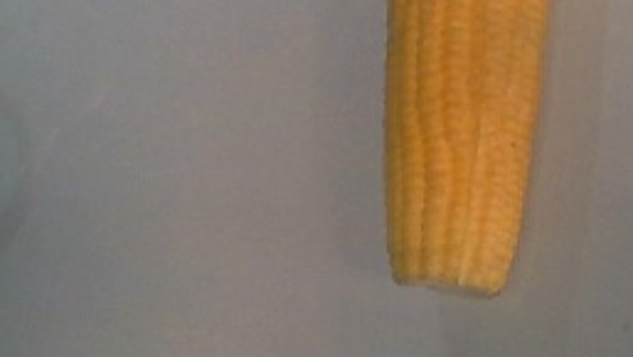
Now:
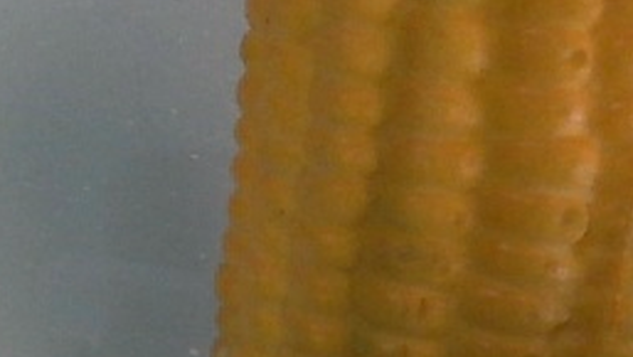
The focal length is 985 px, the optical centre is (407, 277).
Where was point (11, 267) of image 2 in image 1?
[302, 43]
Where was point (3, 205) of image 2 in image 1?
[301, 22]
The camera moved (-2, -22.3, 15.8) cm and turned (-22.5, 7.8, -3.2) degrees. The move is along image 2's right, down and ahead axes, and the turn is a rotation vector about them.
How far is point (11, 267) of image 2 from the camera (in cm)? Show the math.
Same point in image 1: (302, 43)
Lens distortion: small
Corrected for the turn = (302, 43) rotated by (22.5, -7.8, 3.2) degrees = (154, -461)
Disparity in y = -461 - 267 = -728 px
Pixels from centre = -461 - 277 = -738 px
Depth = (focal length * move down - pixels from centre * move ahead) / disparity = (985 * (-22.3) - (-738) * 15.8) / (-728) = (-21965.5 - (-11660.4)) / (-728) = -10305.1 / (-728) = 14.2 cm
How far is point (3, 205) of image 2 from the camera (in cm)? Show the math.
Same point in image 1: (301, 22)
Lens distortion: small
Corrected for the turn = (301, 22) rotated by (22.5, -7.8, 3.2) degrees = (153, -493)
Disparity in y = -493 - 205 = -698 px
Pixels from centre = -493 - 277 = -770 px
Depth = (focal length * move down - pixels from centre * move ahead) / disparity = (985 * (-22.3) - (-770) * 15.8) / (-698) = (-21965.5 - (-12166)) / (-698) = -9799.5 / (-698) = 14.0 cm
